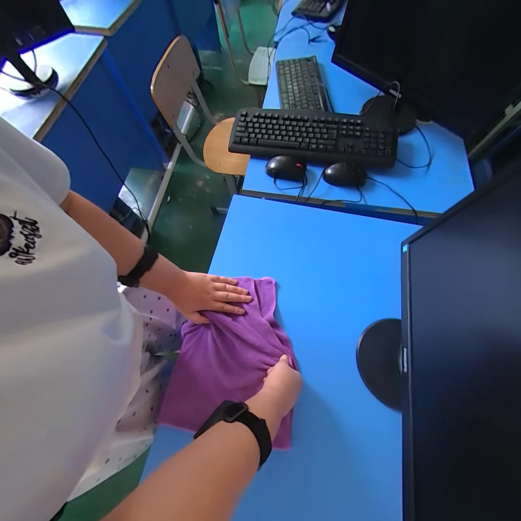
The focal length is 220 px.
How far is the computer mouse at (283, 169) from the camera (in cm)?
60.7
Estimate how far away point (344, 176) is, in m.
0.573
